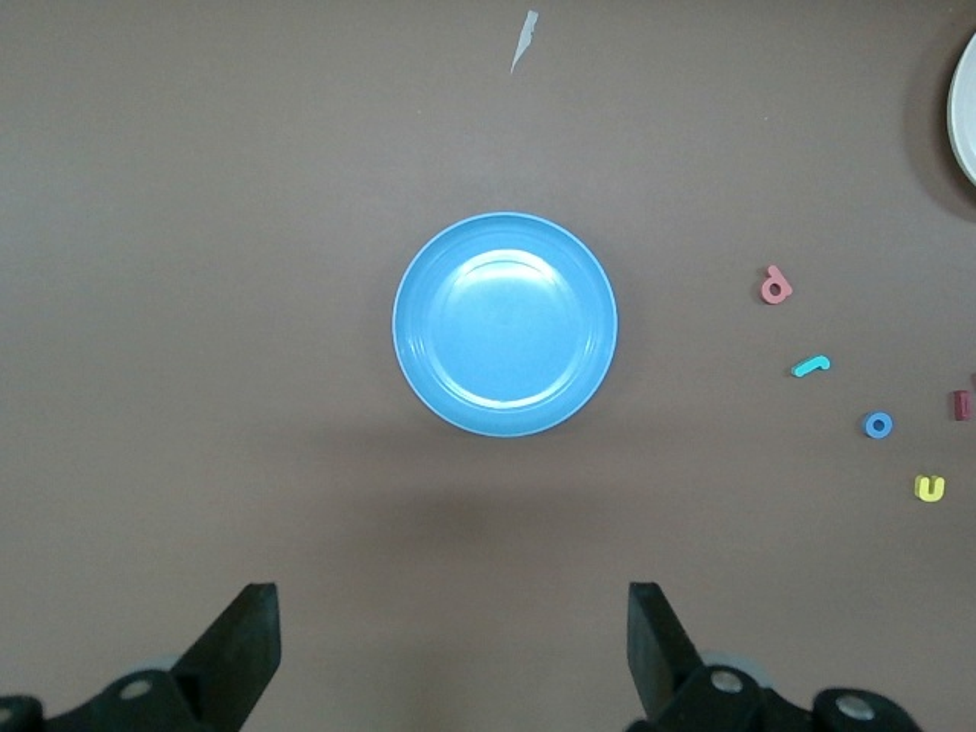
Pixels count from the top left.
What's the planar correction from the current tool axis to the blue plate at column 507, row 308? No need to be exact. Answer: Move the gripper 0.02 metres right and 0.09 metres up.
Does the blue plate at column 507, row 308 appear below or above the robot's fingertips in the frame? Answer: The blue plate at column 507, row 308 appears above the robot's fingertips in the frame.
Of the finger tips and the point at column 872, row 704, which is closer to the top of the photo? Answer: The finger tips are nearer the top of the photo than the point at column 872, row 704.
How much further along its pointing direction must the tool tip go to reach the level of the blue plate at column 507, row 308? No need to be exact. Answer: 0.38 metres.
